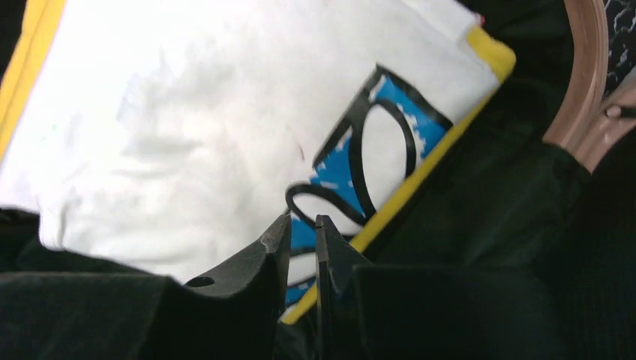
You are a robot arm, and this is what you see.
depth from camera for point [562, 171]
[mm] Close to 200 millimetres.
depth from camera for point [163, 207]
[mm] Close to 224 millimetres.
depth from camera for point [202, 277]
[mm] Close to 77 millimetres.
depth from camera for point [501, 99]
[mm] Close to 233 millimetres.
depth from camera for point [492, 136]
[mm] Close to 231 millimetres.
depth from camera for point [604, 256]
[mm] Close to 182 millimetres.
